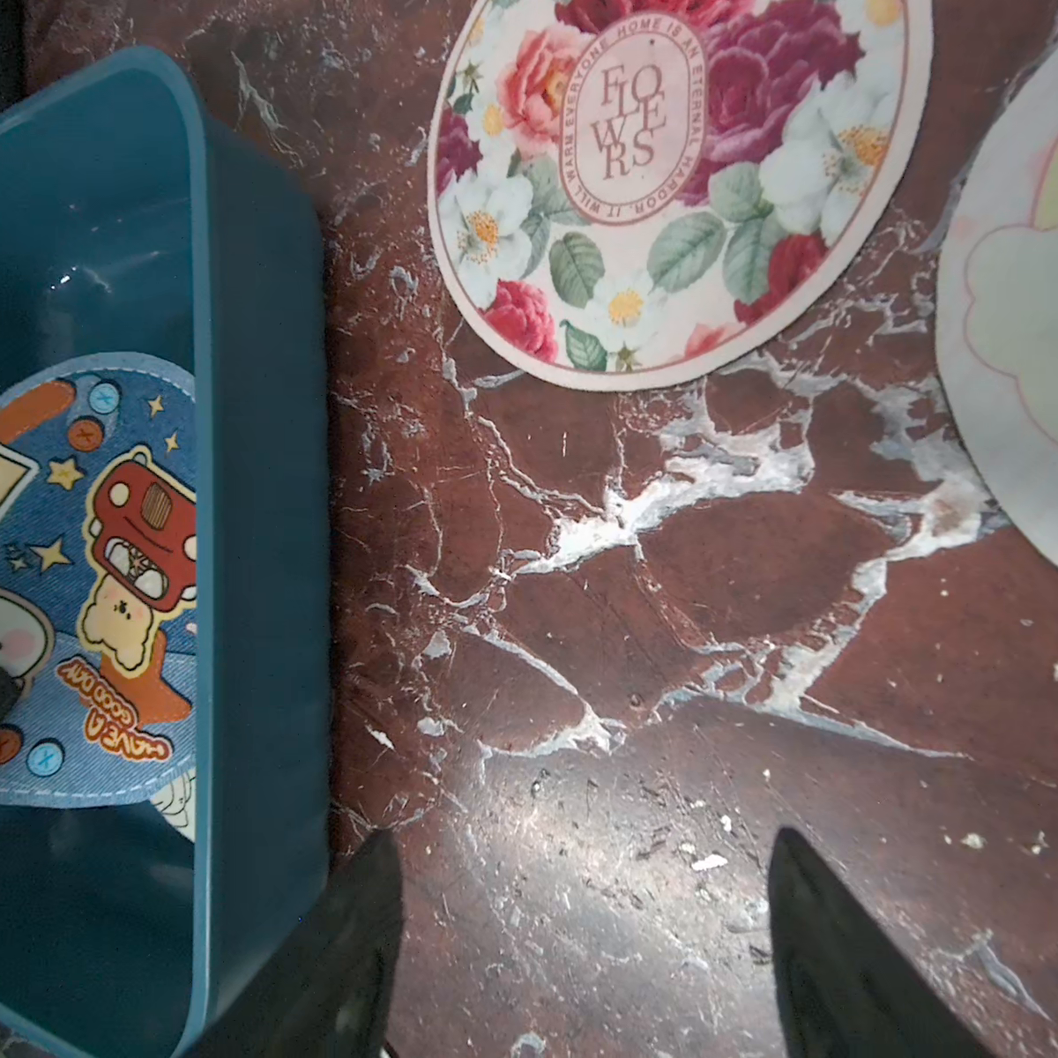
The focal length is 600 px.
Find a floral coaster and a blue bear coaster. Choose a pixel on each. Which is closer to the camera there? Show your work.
Floral coaster: pixel (674, 148), depth ≈ 20.4 cm
Blue bear coaster: pixel (56, 589), depth ≈ 25.1 cm
Compare the depths: 20.4 < 25.1
Closer: floral coaster
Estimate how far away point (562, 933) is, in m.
0.219
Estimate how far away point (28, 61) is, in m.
0.381
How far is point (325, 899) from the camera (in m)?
0.078
